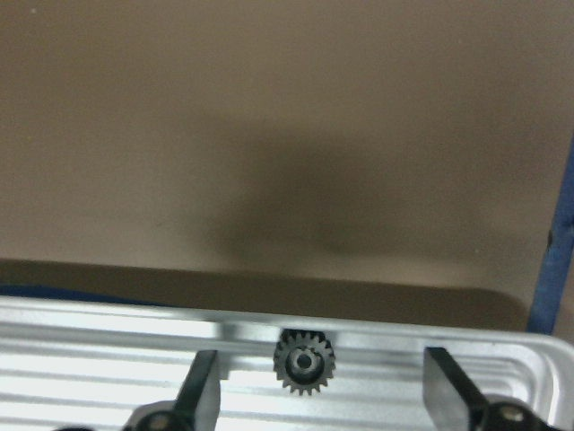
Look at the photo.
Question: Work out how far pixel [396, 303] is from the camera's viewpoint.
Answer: The depth is 157 millimetres.

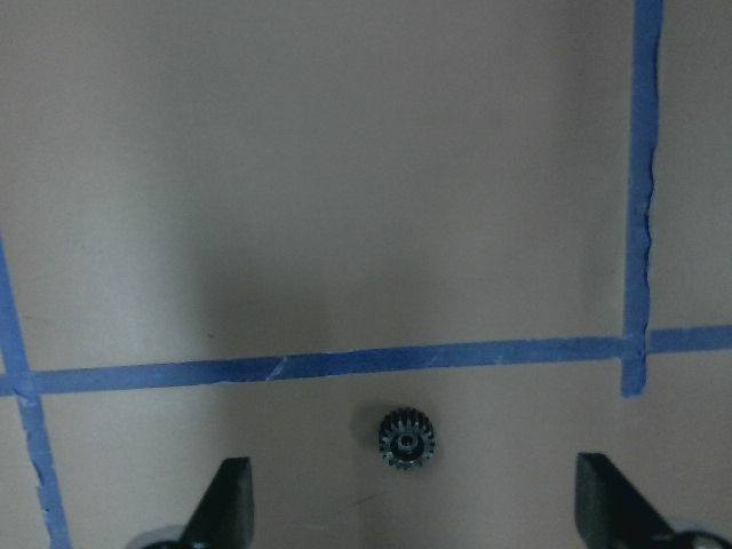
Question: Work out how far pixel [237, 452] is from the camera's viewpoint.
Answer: The depth is 218 millimetres.

